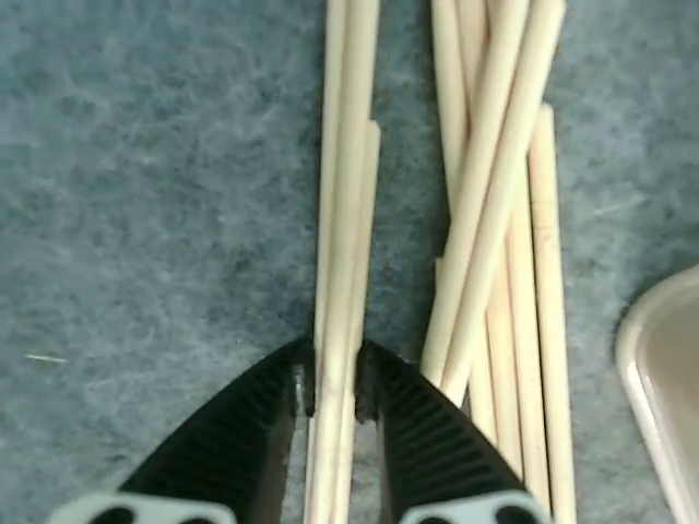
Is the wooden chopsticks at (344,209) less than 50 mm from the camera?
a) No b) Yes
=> a
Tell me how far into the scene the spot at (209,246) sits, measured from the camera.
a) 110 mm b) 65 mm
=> a
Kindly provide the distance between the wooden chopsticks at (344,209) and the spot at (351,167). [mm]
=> 9 mm
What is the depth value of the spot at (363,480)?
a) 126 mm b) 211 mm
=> a
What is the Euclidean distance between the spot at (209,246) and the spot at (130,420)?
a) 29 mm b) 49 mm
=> b
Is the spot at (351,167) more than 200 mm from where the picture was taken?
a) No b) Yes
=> a
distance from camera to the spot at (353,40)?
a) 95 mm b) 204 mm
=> a
